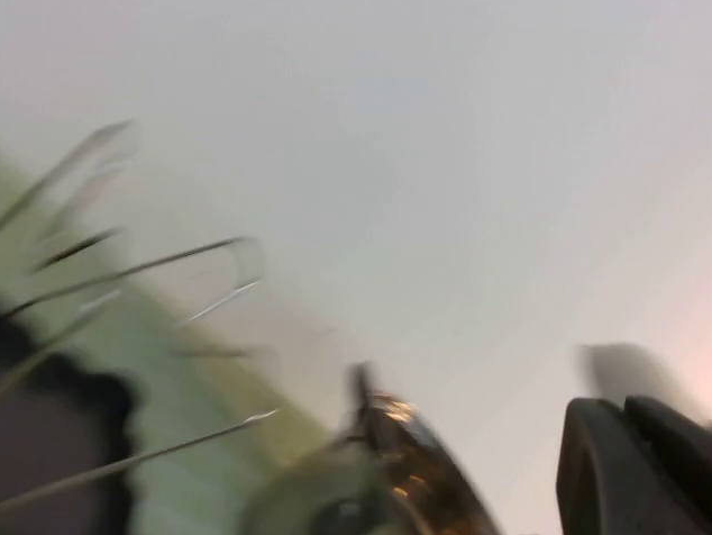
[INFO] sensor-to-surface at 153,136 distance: 53.8 centimetres
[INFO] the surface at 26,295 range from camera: 41.7 centimetres
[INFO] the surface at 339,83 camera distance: 53.5 centimetres
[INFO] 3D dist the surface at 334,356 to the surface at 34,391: 34.2 centimetres
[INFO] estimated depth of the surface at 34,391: 38.0 centimetres
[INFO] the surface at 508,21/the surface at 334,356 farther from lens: The surface at 334,356
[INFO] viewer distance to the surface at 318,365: 68.6 centimetres
